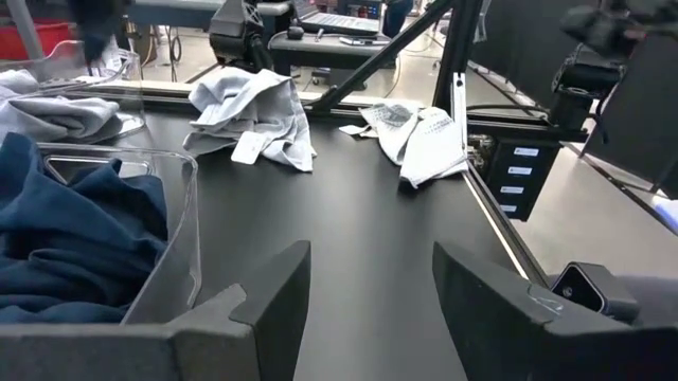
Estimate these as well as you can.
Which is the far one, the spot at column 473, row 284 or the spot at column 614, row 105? Of the spot at column 473, row 284 and the spot at column 614, row 105, the one sitting further away is the spot at column 614, row 105.
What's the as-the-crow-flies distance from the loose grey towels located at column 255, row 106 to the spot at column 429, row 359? From the loose grey towels located at column 255, row 106 to the spot at column 429, row 359 it is 42.3 cm.
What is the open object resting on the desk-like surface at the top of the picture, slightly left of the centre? It is a laptop computer.
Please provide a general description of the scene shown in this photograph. The photograph shows a dark work surface viewed from between two black gripper fingers, with clear bins of cloth on the left and two crumpled pale cloths lying towards the back. Black frame bars and robotic equipment surround the surface. Beyond it, a room with a laptop and other equipment is visible.
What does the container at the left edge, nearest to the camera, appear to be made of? Clear, transparent plastic.
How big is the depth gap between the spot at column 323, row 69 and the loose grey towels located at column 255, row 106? From the viewpoint, the spot at column 323, row 69 is farther than the loose grey towels located at column 255, row 106 by approximately 49.8 cm.
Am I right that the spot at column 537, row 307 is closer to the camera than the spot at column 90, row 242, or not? yes
